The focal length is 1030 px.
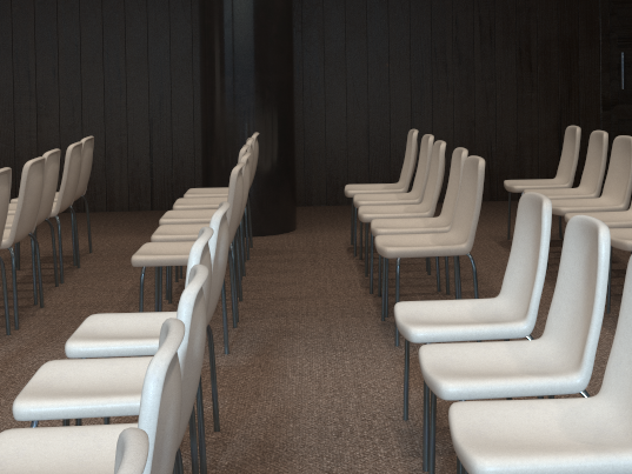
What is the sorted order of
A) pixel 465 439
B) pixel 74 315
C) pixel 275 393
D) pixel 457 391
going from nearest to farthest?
pixel 465 439
pixel 457 391
pixel 275 393
pixel 74 315

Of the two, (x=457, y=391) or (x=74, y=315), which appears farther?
(x=74, y=315)

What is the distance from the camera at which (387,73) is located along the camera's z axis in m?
10.1

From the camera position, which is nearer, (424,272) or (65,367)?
(65,367)

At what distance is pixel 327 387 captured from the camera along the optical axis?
457cm

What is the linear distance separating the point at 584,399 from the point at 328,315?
10.1 ft

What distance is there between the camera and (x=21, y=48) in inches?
391

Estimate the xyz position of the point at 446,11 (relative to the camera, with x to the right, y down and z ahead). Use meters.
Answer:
(1.29, -2.23, 10.00)

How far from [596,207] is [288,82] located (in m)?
3.11

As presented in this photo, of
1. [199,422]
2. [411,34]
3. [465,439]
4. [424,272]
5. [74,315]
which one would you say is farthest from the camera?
[411,34]

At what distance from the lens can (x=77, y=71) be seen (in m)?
9.98

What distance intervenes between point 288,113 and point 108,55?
2.37 m

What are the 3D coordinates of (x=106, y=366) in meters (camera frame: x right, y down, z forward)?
(-0.64, 0.39, 3.30)

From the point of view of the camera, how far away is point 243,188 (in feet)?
17.2

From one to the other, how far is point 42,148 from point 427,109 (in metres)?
3.77

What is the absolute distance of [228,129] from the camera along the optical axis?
8.39m

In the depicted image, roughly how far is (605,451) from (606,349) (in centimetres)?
264

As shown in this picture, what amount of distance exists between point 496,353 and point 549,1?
24.4 ft

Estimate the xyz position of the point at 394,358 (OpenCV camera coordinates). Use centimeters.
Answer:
(37, 56, 497)

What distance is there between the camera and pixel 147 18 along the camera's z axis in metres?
9.92

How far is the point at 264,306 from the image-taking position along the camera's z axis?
6.09 metres

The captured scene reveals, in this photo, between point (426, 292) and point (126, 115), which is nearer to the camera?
point (426, 292)

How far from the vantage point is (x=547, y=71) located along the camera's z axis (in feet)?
33.2
